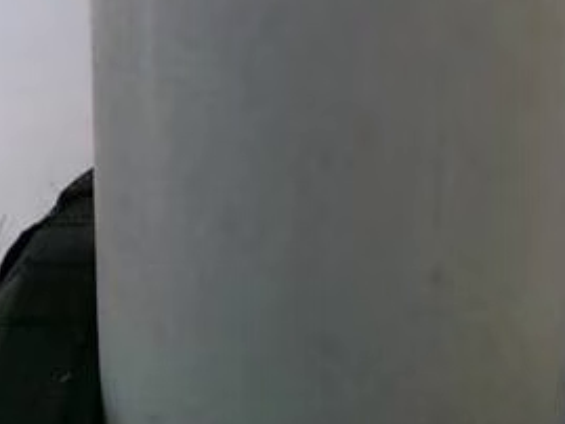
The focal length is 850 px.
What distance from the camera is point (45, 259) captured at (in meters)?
0.073

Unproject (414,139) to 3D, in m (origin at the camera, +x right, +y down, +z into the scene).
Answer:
(0.008, -0.005, 0.054)

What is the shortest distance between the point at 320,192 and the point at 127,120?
0.048 ft

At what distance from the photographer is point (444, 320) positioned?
57 mm

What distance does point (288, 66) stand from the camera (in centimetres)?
5.2

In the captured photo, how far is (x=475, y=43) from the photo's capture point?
0.055 m

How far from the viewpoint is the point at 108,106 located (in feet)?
0.195

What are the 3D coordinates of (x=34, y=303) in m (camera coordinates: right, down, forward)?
(-0.020, 0.007, 0.069)

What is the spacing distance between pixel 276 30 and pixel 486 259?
0.020 metres

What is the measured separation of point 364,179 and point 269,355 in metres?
0.013

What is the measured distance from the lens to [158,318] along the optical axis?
59mm

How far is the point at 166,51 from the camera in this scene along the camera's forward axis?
0.179ft

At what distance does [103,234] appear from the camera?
2.43 inches

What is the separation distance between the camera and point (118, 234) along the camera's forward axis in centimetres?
6.0

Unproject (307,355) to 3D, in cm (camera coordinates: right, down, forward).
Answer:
(0.1, 0.9, 5.6)

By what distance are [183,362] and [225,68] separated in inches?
0.79
